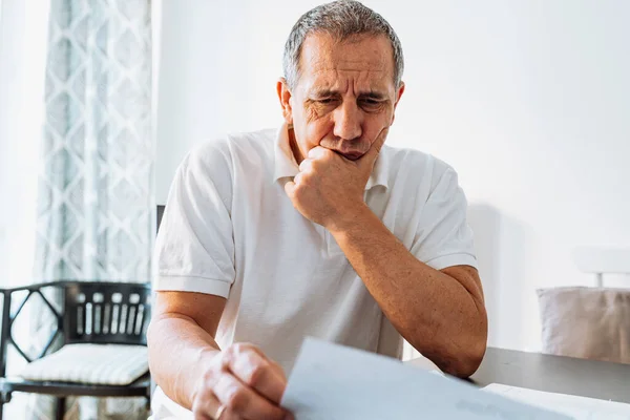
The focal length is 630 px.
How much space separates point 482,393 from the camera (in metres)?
0.41

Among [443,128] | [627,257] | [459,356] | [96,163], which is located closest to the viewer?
[459,356]

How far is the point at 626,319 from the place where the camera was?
146 cm

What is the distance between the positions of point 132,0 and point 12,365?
5.37ft

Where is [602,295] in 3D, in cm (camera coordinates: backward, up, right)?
(-150, -20, 69)

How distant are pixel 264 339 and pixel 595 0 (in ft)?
5.23

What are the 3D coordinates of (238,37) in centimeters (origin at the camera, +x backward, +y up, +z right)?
(-289, 80, -35)

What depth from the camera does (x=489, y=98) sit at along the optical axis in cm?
218

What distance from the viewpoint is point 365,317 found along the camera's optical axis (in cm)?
116

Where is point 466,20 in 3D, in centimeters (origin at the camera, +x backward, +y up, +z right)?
(-223, 68, 54)

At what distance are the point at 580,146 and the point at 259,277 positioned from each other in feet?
4.43

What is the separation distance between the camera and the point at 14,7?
8.37 ft

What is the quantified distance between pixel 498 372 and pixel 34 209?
6.99ft

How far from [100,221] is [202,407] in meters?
2.33

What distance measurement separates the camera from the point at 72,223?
265cm

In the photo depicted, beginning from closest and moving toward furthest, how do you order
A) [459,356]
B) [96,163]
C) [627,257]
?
[459,356] < [627,257] < [96,163]

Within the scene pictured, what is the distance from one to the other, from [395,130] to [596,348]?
116cm

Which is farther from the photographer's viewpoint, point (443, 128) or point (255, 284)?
point (443, 128)

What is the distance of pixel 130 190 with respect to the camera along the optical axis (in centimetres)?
278

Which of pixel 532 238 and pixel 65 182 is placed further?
pixel 65 182

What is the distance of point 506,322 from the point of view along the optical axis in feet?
7.00

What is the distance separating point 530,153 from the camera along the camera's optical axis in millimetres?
2096

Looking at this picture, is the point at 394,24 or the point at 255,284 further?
the point at 394,24
